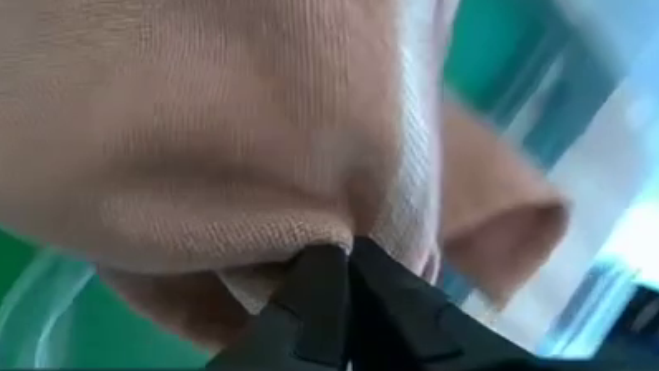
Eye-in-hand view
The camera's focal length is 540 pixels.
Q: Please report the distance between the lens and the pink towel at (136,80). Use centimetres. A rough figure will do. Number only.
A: 12
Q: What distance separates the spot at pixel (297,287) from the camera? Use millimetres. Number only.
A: 81
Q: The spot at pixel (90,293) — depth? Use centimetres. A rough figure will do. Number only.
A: 24
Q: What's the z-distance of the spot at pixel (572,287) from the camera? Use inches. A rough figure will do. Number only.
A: 18
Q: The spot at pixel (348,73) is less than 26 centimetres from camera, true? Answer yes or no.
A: Yes.
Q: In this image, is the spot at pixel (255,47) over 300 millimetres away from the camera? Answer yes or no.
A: No.
